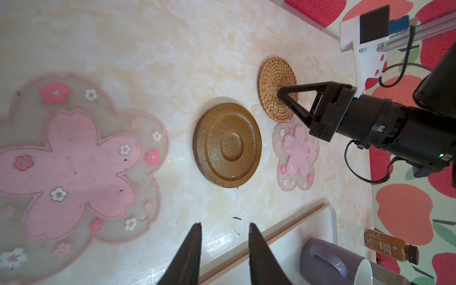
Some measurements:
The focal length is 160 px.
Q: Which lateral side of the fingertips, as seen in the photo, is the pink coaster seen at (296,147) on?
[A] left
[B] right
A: [B] right
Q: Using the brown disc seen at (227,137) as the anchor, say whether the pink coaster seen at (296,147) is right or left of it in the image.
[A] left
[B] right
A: [B] right
